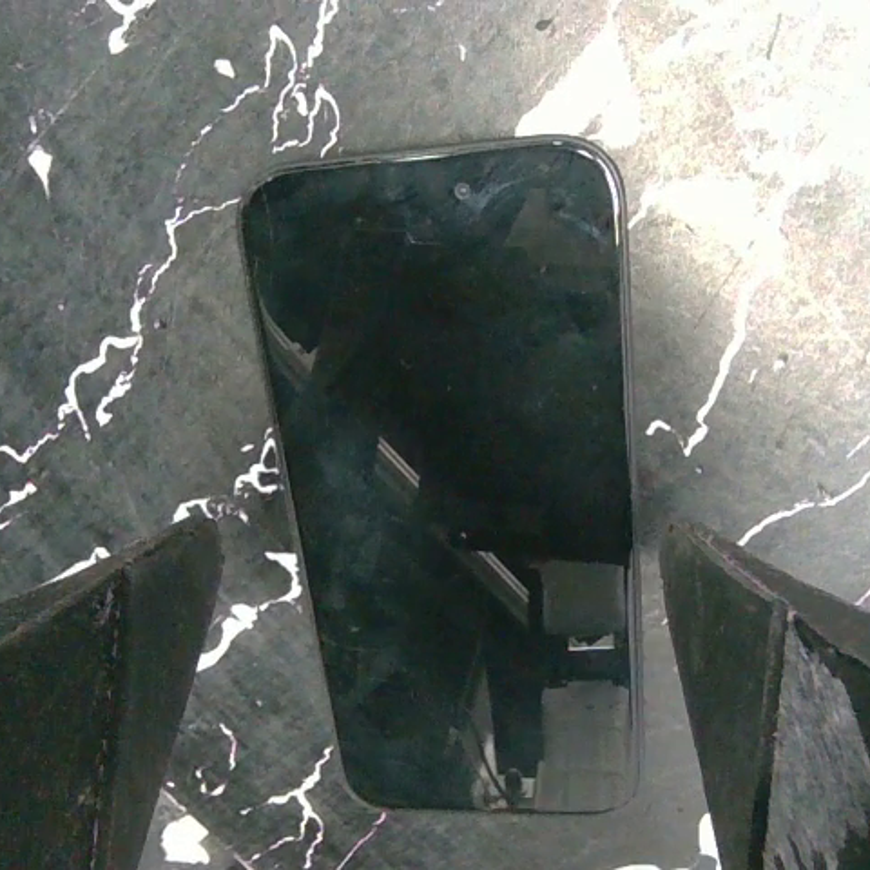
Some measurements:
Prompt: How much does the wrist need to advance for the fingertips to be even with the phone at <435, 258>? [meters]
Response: Roughly 0.036 meters ahead of the tips.

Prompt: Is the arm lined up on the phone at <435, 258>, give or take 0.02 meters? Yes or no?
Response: No

